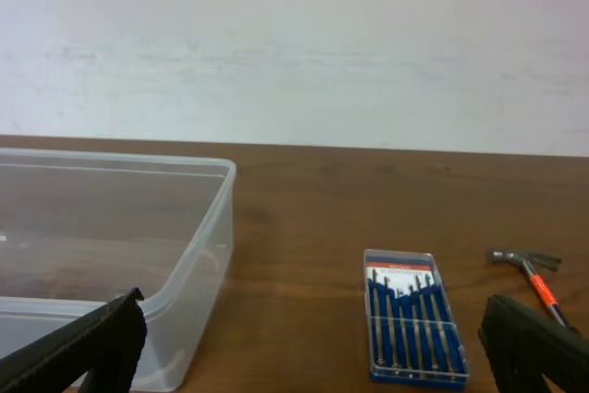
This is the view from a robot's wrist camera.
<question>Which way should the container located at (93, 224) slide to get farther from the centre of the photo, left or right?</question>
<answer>Left</answer>
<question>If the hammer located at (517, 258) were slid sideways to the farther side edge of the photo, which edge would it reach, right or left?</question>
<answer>Left</answer>
